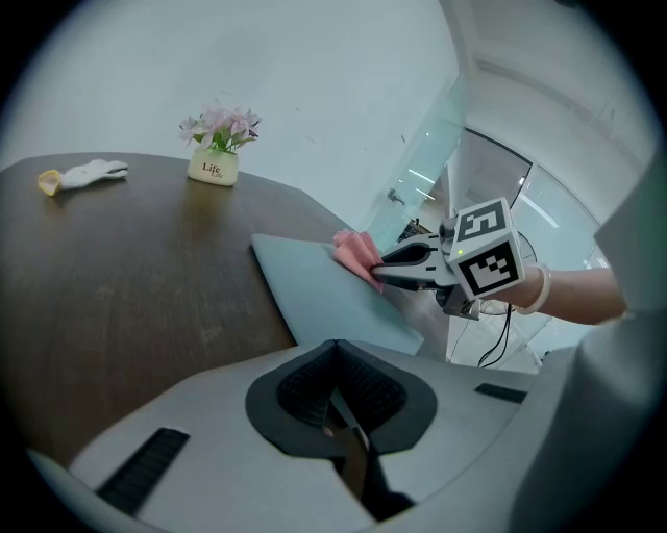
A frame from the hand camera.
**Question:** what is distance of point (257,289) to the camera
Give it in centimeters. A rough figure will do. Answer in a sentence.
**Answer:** The camera is separated from point (257,289) by 15 cm.

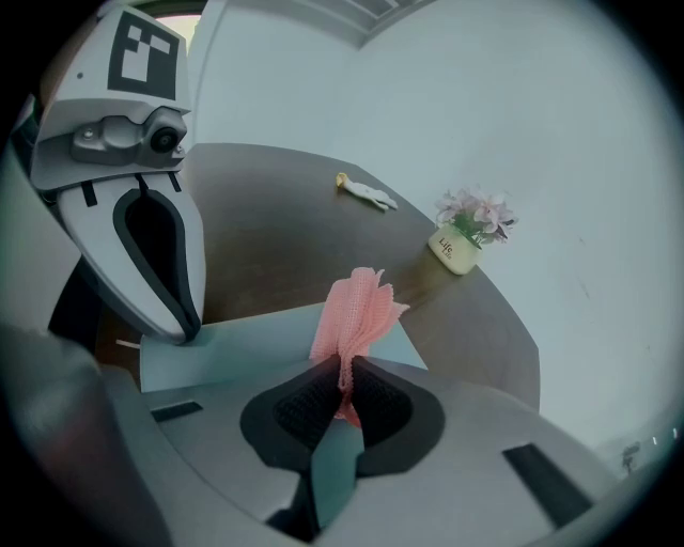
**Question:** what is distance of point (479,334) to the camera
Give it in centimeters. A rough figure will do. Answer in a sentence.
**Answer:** The camera is separated from point (479,334) by 23 cm.

